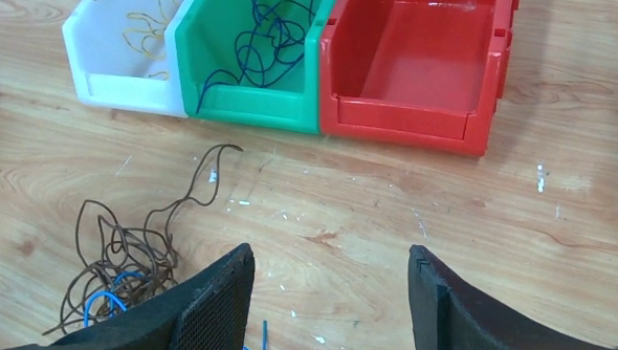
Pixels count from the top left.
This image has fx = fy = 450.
> How much distance lies between the table near (592, 244) and the point at (191, 223), point to point, in m? Number only.
0.289
> I need to know: is the table near (592, 244) nearer the camera than the point at (191, 223) is?
yep
> quick q: the point at (536, 312) farther from cam than the point at (15, 326)?
nope
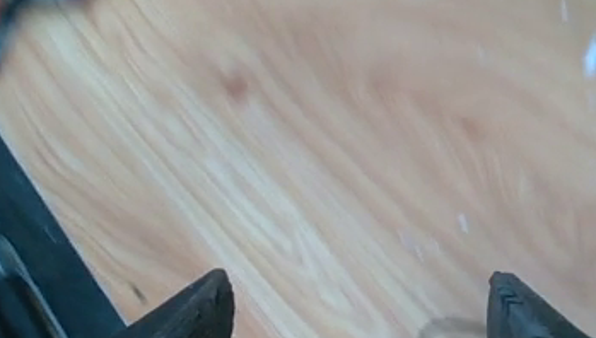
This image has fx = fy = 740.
> How much distance lies between the point at (572, 195) and the point at (35, 154), point to point, in m? Number only.
0.296
> I need to know: is the point at (516, 166) nearer the camera than the point at (35, 154) is?
yep
> quick q: the point at (359, 330) farther from cam than the point at (427, 9)?
nope
